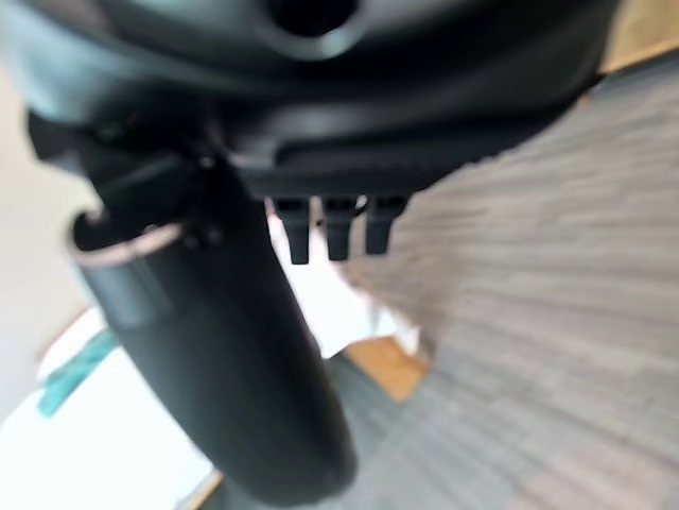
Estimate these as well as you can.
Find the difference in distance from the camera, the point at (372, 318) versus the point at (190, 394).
626 millimeters.

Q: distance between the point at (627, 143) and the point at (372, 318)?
1053 millimeters.

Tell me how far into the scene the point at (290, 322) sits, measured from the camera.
72 millimeters.

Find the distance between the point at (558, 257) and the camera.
923 millimeters.

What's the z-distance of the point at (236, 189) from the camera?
63 millimeters.

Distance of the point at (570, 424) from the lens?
630 millimeters.

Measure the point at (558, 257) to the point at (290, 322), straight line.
1069 millimeters.

